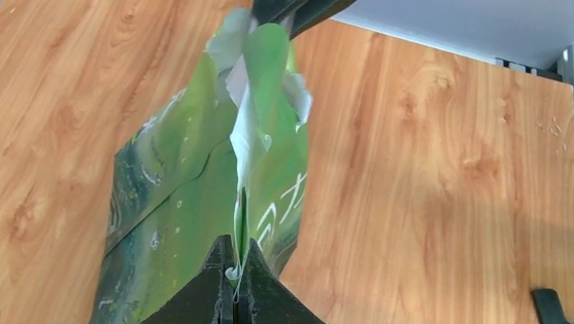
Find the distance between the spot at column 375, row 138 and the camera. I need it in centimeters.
About 51.5 cm
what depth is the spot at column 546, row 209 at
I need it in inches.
About 20.1 in
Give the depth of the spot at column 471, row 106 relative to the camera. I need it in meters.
About 0.562 m
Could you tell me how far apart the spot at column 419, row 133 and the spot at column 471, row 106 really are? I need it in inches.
About 3.3 in
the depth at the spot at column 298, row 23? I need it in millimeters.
About 268 mm
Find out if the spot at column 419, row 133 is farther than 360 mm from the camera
Yes
